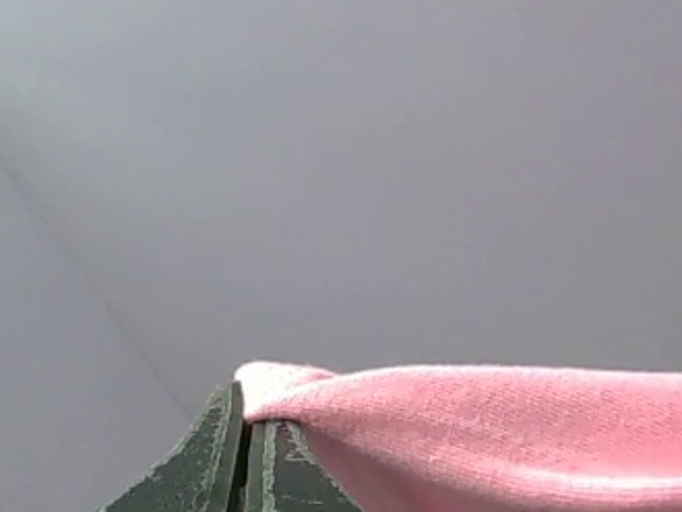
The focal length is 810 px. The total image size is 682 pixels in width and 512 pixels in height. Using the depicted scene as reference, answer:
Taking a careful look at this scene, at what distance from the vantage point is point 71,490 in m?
0.592

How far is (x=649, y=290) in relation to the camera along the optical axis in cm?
64.3

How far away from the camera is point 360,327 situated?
0.702 metres

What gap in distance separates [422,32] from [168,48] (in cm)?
19.2

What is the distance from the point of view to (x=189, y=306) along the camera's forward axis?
0.721 metres

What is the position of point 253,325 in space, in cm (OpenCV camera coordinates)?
(-7.9, 6.2, 71.7)

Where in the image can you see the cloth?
(623, 453)

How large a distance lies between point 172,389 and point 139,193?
0.650 feet

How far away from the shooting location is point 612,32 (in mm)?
573

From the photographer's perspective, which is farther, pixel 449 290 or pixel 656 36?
pixel 449 290

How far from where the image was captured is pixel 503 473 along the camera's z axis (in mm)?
126

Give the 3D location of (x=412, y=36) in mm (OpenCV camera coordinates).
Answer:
(51, -158, 601)

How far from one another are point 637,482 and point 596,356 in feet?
1.876

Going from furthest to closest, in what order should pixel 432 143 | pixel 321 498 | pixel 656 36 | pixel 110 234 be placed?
pixel 110 234 → pixel 432 143 → pixel 656 36 → pixel 321 498

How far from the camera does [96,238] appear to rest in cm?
70.9

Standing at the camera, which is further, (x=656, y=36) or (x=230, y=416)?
(x=656, y=36)

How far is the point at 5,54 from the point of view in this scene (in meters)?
0.651

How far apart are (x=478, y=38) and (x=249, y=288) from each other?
0.277m
